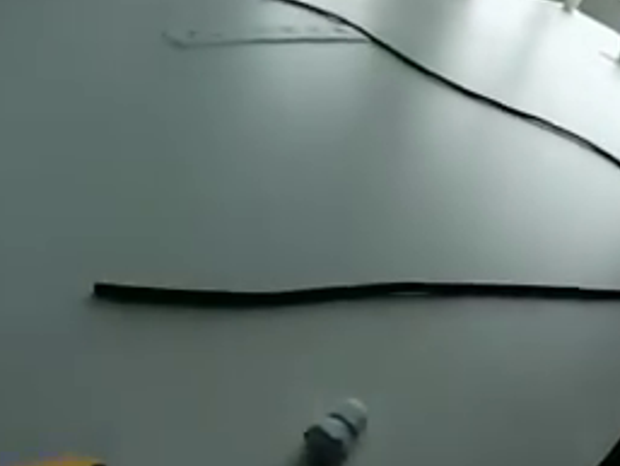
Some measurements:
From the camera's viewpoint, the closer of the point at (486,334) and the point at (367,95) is the point at (486,334).
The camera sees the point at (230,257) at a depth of 32.0 cm.
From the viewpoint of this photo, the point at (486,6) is 122.7 cm away.
